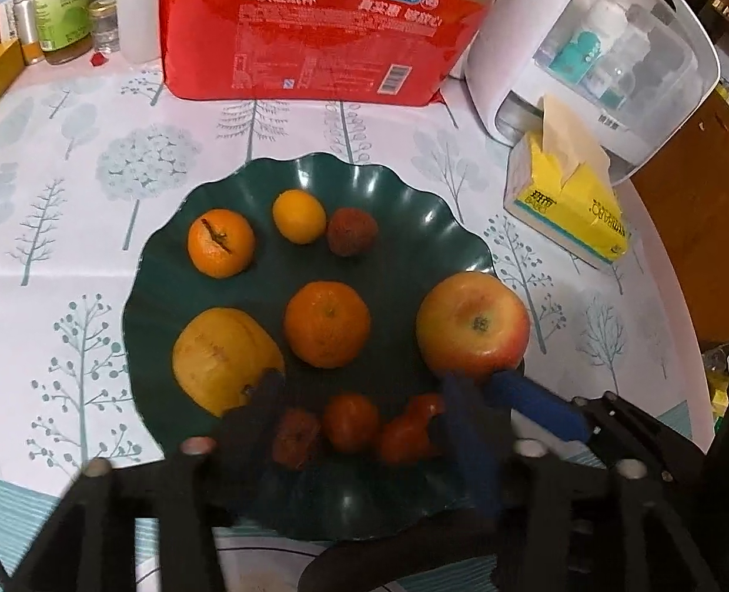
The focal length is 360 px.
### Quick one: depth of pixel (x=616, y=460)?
about 12.6 centimetres

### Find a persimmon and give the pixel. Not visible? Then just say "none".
(x=224, y=358)

